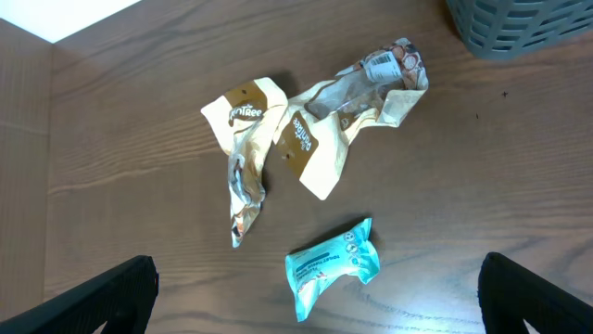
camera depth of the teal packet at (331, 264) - 33.5 cm
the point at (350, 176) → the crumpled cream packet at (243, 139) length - 15.0 cm
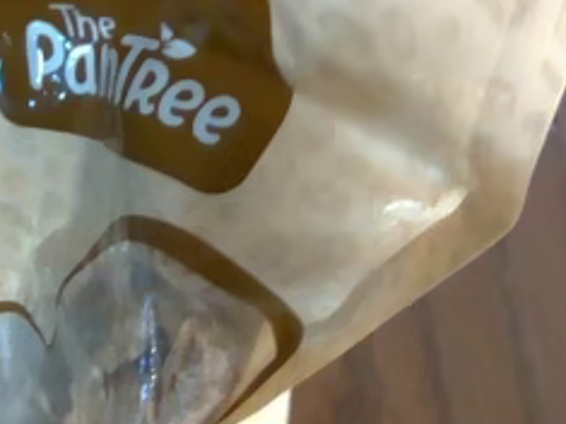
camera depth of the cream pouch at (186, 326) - 14.6 cm
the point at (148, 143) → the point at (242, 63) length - 2.3 cm
